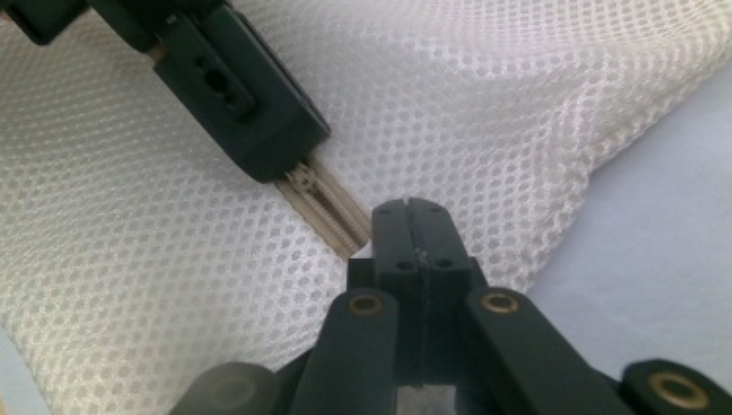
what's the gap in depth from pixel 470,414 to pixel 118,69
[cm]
about 5.5 centimetres
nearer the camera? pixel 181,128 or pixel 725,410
pixel 725,410
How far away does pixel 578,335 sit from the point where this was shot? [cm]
about 10.8 centimetres
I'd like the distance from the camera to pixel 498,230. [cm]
about 9.3 centimetres
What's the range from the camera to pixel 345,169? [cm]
about 10.4 centimetres
